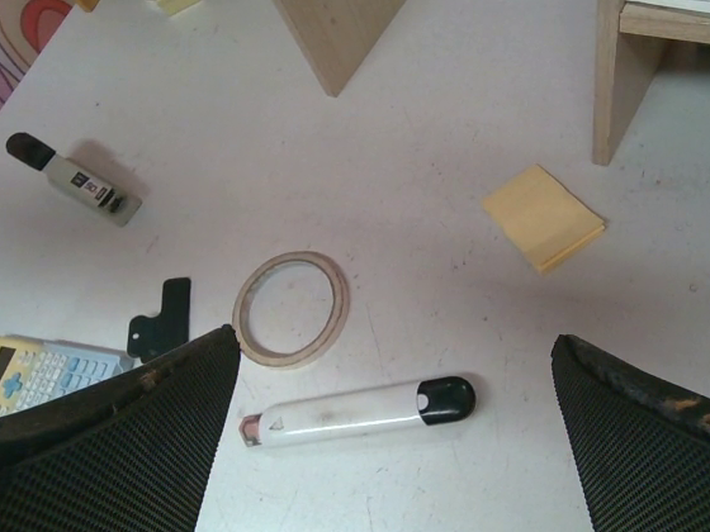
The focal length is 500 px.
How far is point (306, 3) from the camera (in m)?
0.397
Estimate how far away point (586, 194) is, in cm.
34.7
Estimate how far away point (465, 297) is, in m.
0.343
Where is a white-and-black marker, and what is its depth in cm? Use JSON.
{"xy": [443, 399], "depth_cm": 30.1}
